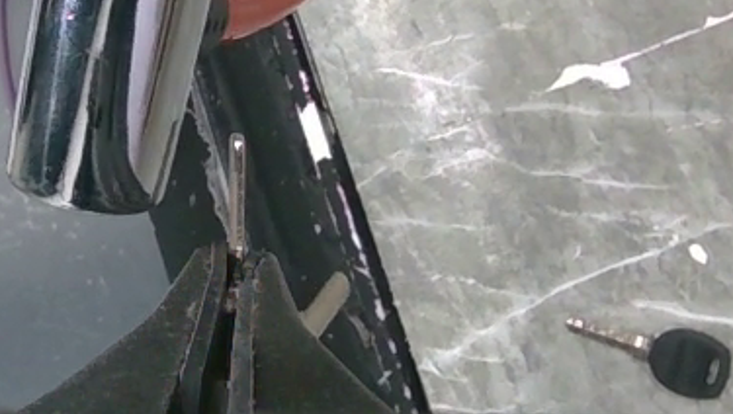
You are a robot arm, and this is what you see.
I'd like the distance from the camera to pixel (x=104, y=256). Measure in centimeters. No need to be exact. Estimated at 49 cm.
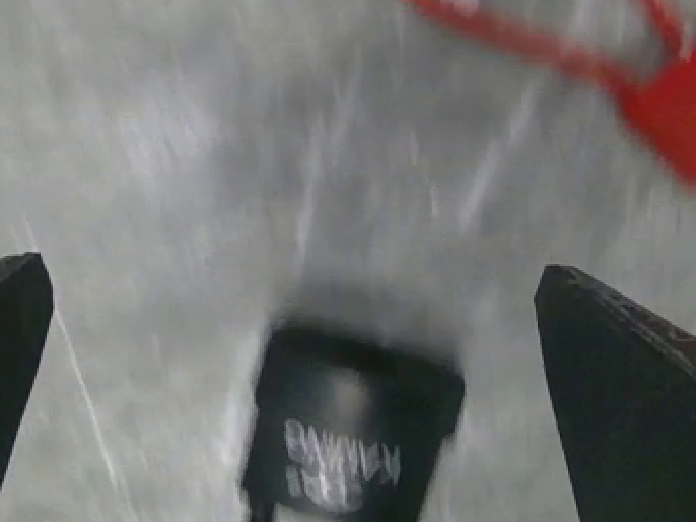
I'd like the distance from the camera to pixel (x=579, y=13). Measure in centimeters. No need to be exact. Estimated at 24 cm.
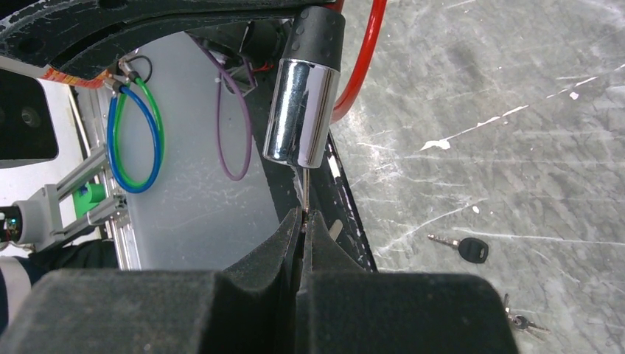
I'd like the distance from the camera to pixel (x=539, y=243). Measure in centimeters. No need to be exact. Estimated at 32 cm.
